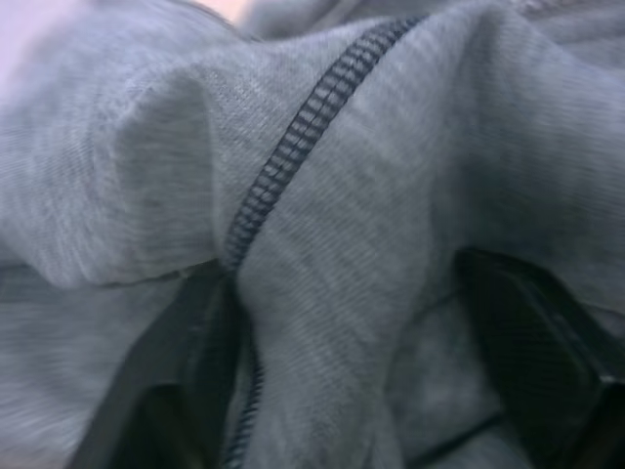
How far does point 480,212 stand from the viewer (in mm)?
87

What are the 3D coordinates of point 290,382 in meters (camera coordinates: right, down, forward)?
(-0.004, 0.027, 0.071)

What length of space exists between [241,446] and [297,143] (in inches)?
2.24

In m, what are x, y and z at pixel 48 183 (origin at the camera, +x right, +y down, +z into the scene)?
(-0.054, -0.011, 0.078)

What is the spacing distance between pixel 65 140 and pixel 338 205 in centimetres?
5.8

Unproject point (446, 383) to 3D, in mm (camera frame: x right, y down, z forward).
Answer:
(29, 32, 83)

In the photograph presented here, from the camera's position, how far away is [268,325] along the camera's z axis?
0.075 meters

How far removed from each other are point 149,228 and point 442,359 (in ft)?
0.223

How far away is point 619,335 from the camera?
7.6cm

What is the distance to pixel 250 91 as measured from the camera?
71mm

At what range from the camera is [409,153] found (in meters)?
0.070

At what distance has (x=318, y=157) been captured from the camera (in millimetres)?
68

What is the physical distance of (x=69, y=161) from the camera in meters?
0.076

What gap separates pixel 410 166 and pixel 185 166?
0.143 ft

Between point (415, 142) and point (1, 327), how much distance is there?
0.102 metres

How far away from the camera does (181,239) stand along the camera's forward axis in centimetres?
8.1

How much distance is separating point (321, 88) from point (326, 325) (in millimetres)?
43

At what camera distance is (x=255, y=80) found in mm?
71
